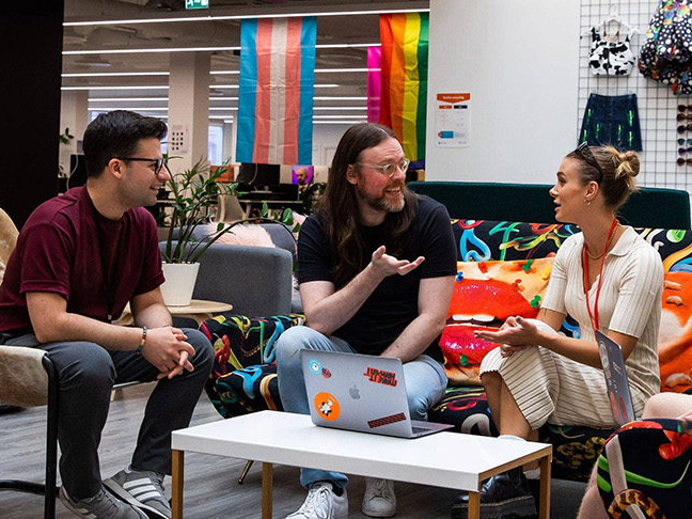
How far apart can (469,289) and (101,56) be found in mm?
16571

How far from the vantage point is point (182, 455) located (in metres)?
3.11

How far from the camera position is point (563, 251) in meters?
3.60

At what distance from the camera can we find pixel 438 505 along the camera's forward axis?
12.9ft

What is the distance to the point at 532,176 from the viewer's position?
8473 mm

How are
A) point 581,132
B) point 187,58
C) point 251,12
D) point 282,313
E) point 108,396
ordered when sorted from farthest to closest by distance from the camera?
point 187,58
point 251,12
point 581,132
point 282,313
point 108,396

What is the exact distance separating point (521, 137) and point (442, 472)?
6.02 m

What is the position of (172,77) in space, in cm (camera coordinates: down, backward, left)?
(-276, -1902, 263)

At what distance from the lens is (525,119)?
8.51 m

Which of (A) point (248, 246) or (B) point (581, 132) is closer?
(A) point (248, 246)

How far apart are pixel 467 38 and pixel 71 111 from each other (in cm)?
2431

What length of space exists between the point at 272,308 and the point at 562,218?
7.52ft

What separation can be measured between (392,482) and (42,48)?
8.57 m

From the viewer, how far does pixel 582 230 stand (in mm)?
3482

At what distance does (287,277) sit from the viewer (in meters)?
5.54

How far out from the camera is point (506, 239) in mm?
4522

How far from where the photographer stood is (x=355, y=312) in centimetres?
379

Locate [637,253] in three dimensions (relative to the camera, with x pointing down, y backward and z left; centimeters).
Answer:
(-1, -335, -79)

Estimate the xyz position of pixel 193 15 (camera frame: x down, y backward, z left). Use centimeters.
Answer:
(-281, -1438, 175)

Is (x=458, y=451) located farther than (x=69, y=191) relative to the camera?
No

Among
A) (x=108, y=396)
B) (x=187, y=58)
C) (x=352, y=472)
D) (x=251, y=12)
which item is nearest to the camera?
(x=352, y=472)

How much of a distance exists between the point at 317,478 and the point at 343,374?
2.15ft

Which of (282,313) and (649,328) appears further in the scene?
(282,313)
